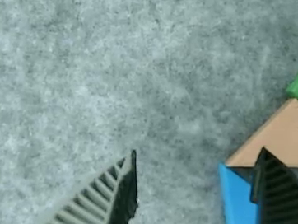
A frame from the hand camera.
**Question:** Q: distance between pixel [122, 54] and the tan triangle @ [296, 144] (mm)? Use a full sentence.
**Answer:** The vector from pixel [122, 54] to the tan triangle @ [296, 144] has a length of 70 millimetres.

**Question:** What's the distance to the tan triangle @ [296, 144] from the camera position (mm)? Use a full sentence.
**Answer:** Looking through the camera, the tan triangle @ [296, 144] is about 126 millimetres away.

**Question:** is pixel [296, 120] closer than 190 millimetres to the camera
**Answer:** Yes.

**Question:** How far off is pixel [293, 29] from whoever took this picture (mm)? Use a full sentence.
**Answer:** In this image, the depth of pixel [293, 29] is roughly 133 millimetres.

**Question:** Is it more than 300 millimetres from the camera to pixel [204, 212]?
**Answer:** No.

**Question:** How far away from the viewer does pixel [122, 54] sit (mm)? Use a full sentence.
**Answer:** Pixel [122, 54] is at a depth of 139 millimetres.

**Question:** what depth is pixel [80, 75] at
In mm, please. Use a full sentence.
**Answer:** Measured from the camera, pixel [80, 75] is 141 millimetres away.

